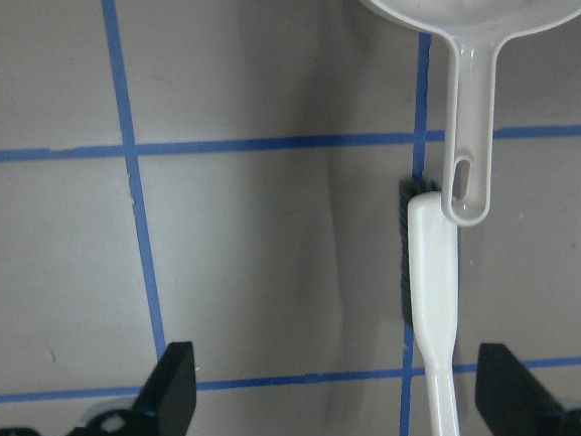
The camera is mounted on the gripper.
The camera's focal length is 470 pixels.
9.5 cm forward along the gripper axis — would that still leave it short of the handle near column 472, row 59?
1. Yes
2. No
1
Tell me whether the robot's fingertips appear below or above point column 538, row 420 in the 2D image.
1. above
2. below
1
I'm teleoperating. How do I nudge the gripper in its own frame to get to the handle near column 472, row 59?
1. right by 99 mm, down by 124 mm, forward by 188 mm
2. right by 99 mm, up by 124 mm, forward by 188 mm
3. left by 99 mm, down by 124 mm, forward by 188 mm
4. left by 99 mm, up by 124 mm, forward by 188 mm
2
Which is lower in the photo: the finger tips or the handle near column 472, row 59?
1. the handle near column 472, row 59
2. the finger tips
2
